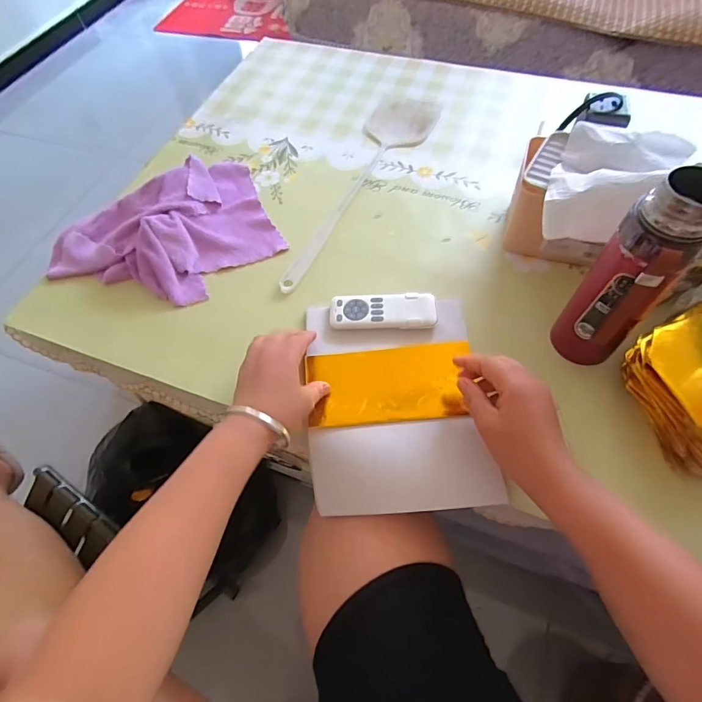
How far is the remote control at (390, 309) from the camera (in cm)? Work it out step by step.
Edges: (329, 312), (436, 310)
Actual span across the line of sight ≈ 12.9 cm
Apparent span = √((436 - 329)² + (312 - 310)²) = 107 px
Focal length ≈ 430 px
Distance from the camera = focal length × actual span / apparent span = 430 × 12.9 / 107 = 51.8 cm
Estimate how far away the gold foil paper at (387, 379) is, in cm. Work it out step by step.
Edges: (305, 368), (468, 351)
Actual span across the line of sight ≈ 18.3 cm
Apparent span = √((468 - 305)² + (368 - 351)²) = 164 px
Distance from the camera = focal length × actual span / apparent span = 430 × 18.3 / 164 = 48.0 cm
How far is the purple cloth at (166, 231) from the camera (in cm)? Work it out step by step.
Edges: (48, 278), (243, 164)
Actual span across the line of sight ≈ 31.1 cm
Apparent span = √((243 - 48)² + (278 - 164)²) = 226 px
Distance from the camera = focal length × actual span / apparent span = 430 × 31.1 / 226 = 59.2 cm
